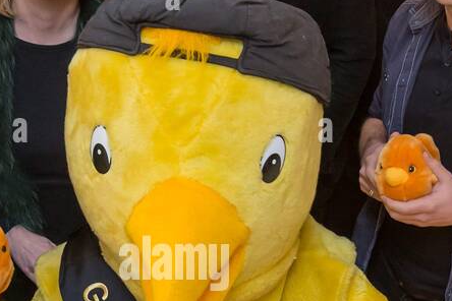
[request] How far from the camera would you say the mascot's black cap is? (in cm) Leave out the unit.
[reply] 141
